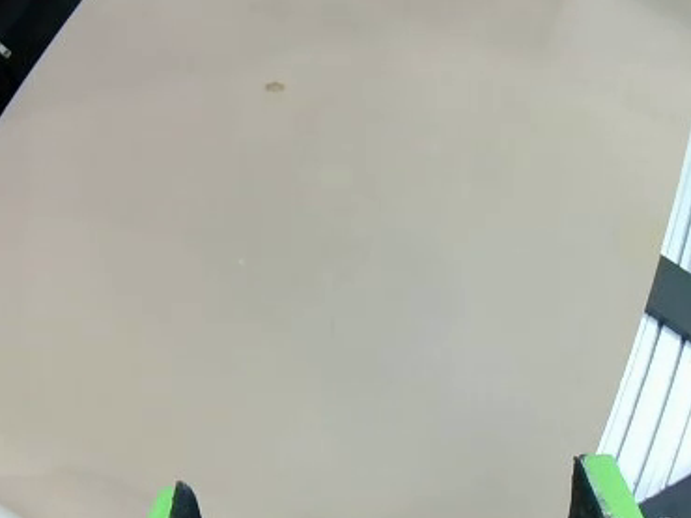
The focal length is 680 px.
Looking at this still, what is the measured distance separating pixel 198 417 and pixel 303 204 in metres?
0.19

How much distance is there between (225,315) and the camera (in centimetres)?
51.4

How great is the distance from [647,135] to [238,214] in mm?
362

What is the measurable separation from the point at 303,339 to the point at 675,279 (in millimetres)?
401

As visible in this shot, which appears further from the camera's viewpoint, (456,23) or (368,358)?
(456,23)

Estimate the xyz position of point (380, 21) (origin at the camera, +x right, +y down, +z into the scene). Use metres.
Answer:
(0.032, -0.220, 0.600)

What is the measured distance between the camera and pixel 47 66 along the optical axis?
602 mm

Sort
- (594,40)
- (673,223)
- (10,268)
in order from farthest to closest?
1. (673,223)
2. (594,40)
3. (10,268)

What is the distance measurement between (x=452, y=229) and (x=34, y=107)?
40.3cm

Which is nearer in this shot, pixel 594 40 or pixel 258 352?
pixel 258 352

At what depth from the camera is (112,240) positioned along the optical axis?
538mm

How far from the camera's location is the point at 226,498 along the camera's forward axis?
0.47 meters

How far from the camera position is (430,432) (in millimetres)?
480

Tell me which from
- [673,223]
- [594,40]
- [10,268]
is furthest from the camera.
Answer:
[673,223]

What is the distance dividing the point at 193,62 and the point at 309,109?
12.2 cm

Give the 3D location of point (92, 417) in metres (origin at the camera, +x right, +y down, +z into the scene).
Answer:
(-0.197, 0.122, 0.490)

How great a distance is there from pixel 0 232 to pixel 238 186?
21.9 centimetres

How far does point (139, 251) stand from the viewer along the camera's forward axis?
534mm

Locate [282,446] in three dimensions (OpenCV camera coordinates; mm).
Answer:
(-46, 136, 480)

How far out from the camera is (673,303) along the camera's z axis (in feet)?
2.10

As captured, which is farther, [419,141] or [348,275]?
[419,141]

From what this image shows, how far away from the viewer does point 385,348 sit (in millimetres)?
502

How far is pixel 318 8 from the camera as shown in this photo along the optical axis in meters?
0.61
